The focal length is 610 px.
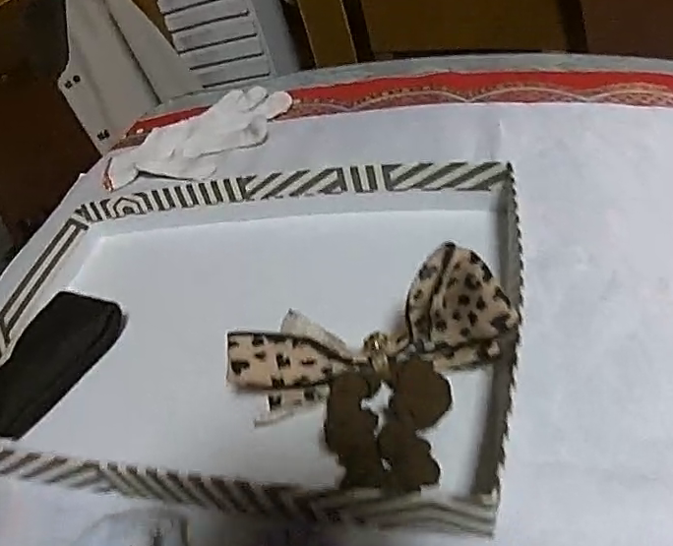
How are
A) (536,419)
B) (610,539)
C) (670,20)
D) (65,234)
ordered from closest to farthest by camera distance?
(610,539) < (536,419) < (65,234) < (670,20)

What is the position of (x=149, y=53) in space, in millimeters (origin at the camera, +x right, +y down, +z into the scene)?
(-327, -409, 1005)

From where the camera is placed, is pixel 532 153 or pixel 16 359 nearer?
pixel 16 359

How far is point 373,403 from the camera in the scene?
28.1cm

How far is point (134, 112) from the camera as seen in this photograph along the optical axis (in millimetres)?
1034

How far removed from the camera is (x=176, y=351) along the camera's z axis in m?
0.348

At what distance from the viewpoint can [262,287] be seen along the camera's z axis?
373 millimetres

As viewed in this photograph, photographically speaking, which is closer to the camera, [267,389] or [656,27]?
[267,389]

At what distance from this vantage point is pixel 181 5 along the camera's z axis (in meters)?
1.102

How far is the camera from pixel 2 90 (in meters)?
1.033

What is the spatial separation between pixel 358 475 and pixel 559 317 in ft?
0.465

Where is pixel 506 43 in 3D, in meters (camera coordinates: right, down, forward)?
(0.285, -0.405, 0.958)

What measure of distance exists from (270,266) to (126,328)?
0.102 meters

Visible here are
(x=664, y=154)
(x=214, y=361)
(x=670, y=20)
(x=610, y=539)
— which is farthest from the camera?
(x=670, y=20)

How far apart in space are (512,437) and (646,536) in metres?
0.077

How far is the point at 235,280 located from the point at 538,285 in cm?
18.7

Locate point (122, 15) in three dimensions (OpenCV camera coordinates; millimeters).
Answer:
(-367, -477, 960)

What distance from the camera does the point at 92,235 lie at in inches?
18.48

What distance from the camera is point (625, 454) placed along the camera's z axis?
23.7 centimetres

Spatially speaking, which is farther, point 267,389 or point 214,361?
point 214,361

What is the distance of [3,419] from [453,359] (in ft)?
0.846

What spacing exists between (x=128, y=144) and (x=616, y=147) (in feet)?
1.585

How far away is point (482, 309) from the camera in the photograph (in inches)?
10.17
